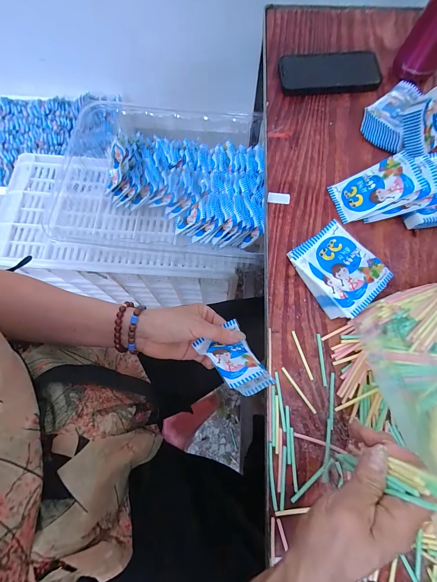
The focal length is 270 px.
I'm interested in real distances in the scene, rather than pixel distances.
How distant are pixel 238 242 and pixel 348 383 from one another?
0.37 metres

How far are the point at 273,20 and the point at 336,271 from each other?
52.6cm

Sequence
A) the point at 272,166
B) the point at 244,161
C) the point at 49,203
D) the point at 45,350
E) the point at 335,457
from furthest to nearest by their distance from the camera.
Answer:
1. the point at 49,203
2. the point at 244,161
3. the point at 272,166
4. the point at 45,350
5. the point at 335,457

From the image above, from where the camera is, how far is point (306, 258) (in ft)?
1.13

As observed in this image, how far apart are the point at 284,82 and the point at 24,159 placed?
643 mm

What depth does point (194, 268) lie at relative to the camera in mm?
600

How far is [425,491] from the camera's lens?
19.0cm

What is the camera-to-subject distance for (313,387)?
32.0 centimetres

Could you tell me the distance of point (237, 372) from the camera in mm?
277

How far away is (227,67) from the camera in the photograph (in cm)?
76.3

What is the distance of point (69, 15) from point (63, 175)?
326mm

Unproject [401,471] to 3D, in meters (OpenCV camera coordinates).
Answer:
(0.140, 0.138, 0.205)

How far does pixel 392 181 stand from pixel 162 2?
55.7 centimetres

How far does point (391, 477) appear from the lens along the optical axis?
8.46 inches

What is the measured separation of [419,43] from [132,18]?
0.55 meters

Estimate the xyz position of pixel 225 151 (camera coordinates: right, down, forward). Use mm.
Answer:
(16, -319, 612)

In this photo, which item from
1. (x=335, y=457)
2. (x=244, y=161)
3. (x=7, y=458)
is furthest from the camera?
(x=244, y=161)

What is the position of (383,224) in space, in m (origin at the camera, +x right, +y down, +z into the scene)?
(0.235, -0.095, 0.382)

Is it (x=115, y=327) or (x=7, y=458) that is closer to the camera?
(x=7, y=458)

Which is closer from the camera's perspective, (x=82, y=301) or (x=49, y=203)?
(x=82, y=301)

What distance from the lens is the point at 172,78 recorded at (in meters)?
0.84

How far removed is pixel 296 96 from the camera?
1.530 ft

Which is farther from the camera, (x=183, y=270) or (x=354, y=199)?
(x=183, y=270)
